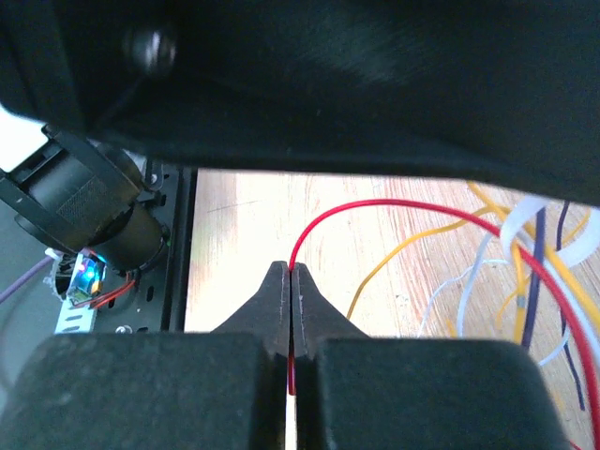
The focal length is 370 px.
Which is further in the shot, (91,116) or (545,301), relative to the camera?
(545,301)

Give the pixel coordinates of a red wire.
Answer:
(376, 202)

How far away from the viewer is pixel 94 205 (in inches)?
10.69

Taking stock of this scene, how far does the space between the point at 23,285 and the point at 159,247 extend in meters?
0.17

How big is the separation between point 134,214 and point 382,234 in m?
0.23

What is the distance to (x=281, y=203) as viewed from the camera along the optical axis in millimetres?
383

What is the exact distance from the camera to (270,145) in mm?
45

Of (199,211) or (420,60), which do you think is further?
(199,211)

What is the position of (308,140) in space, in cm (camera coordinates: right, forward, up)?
(0.1, 4.7, 1.1)

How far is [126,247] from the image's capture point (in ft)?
1.09

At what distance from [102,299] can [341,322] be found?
323 millimetres

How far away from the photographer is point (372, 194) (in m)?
0.36

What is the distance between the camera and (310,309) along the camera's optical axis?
0.09m

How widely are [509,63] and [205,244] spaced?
357 mm

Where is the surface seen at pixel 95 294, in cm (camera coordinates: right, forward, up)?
(-19.9, 35.1, -6.5)

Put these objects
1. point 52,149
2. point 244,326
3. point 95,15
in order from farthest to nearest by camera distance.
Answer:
point 52,149 > point 244,326 > point 95,15

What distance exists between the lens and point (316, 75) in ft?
0.15

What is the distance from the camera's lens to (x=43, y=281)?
392 mm
